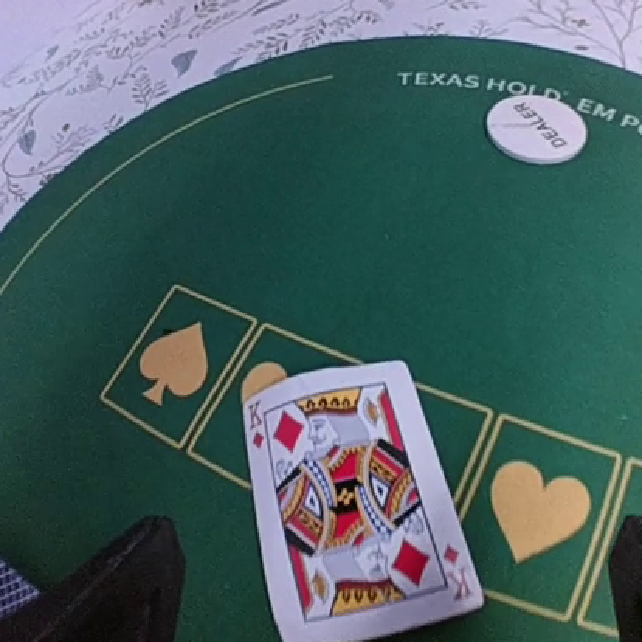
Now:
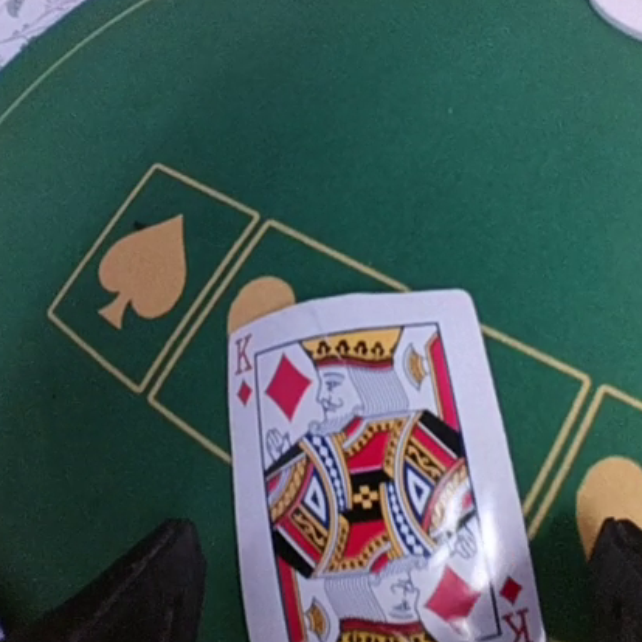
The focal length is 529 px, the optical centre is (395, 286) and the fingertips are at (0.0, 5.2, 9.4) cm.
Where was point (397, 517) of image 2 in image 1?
[367, 508]
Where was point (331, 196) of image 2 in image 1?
[305, 303]
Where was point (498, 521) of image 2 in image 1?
[437, 508]
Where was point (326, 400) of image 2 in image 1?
[314, 437]
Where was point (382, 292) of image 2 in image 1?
[345, 366]
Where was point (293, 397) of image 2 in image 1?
[293, 438]
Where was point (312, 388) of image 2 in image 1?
[305, 430]
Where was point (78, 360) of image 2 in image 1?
[129, 429]
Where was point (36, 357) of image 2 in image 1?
[94, 429]
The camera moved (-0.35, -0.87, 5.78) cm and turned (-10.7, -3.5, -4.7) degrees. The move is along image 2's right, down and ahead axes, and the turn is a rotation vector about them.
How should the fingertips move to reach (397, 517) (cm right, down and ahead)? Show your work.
Same point in image 1: (367, 508)
Lens distortion: large, but it mostly cancels out here
With the camera's turn undone = (367, 508) rotated by (10.7, 3.5, 4.7) degrees = (387, 397)
Parallax in y = 397 − 517 = -120 px
Pixels from centre = 397 − 286 = 111 px
Depth = (focal length × move down − pixels from centre × move ahead) ÷ parallax = (529 × (-0.87) − 111 × 5.78) ÷ (-120) = (-460.23 − 641.58) ÷ (-120) = -1101.81 ÷ (-120) = 9.2 cm
Right of the camera ≈ 0.0 cm
Down from the camera ≈ 4.3 cm
Offset = (right, down, depth) − fingertips = (0.0, 4.3, 9.2) − (0.0, 5.2, 9.4) = (0.0, -0.9, -0.2) cm
Between the fingers? yes
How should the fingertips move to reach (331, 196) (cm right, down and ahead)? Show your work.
Same point in image 1: (305, 303)
Lens distortion: small
With the camera's turn undone = (305, 303) rotated by (10.7, 3.5, 4.7) degrees = (340, 198)
Parallax in x = 340 − 331 = 9 px, too small to triangulate
Depth ≈ 13.4 cm
Right of the camera = (x − centre x) × depth ÷ focal length = (331 − 395) × 13.4 ÷ 529 = -1.6 cm
Down from the camera = (y − centre y) × depth ÷ focal length = (196 − 286) × 13.4 ÷ 529 = -2.3 cm
Offset = (right, down, depth) − fingertips = (-1.6, -2.3, 13.4) − (0.0, 5.2, 9.4) = (-1.6, -7.5, 4.0) cm
Between the fingers? no
